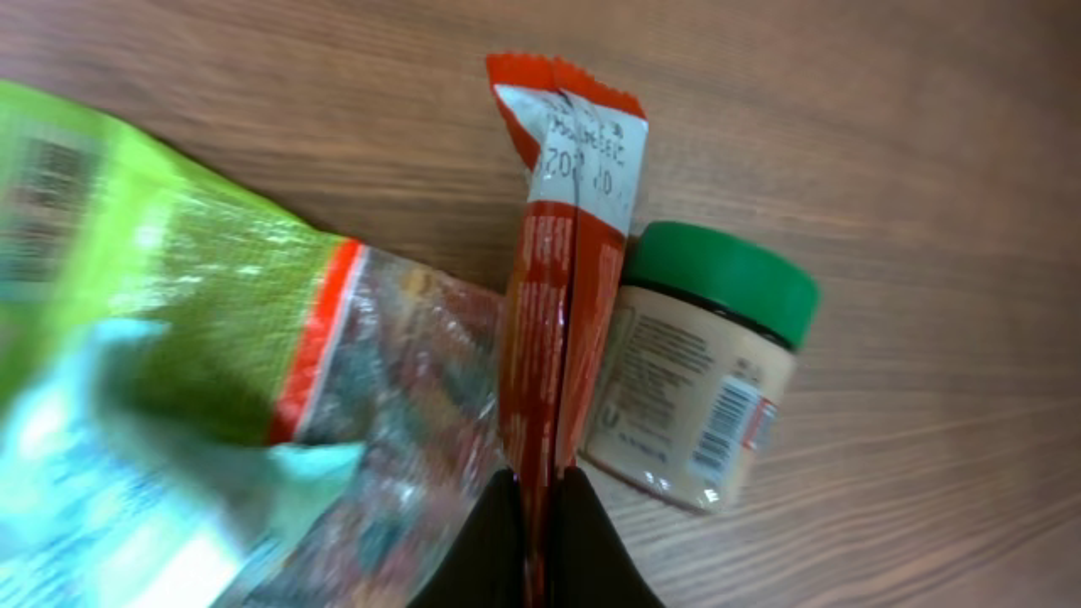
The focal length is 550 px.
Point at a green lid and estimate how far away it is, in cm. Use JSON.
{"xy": [688, 259], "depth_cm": 17.5}
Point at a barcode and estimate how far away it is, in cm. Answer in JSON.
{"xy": [737, 399], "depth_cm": 16.6}
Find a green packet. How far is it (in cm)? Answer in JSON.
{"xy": [321, 330], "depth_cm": 15.2}
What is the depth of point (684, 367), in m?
0.166
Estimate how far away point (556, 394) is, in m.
0.087
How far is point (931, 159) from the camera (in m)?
0.315
